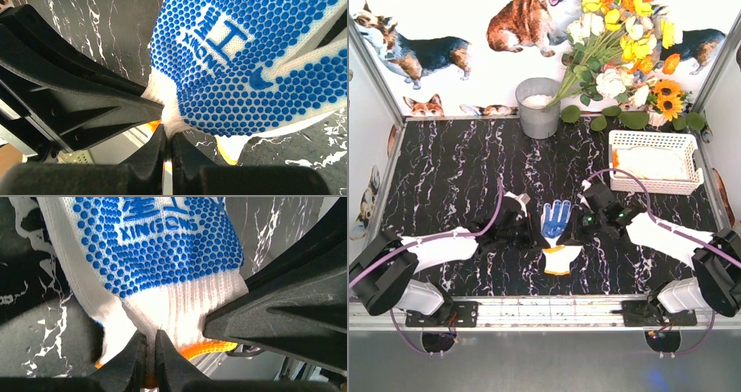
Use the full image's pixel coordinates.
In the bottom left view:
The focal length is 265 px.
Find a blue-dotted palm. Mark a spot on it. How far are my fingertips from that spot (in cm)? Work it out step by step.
Where the fingertips would meet: pixel (151, 334), depth ≈ 14.9 cm
Blue-dotted palm: pixel (157, 225), depth ≈ 13.3 cm
Ahead = object depth - fingertip depth = 13.3 - 14.9 = -1.6 cm
Right of the fingertips ≈ 0.3 cm
Down from the fingertips ≈ -5.7 cm
Straight-line distance = sqrt(ahead^2 + right^2 + down^2) = sqrt((-1.6)^2 + 0.3^2 + (-5.7)^2) = 5.9 cm
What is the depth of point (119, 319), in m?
0.154
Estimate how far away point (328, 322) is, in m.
0.127
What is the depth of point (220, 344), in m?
0.154
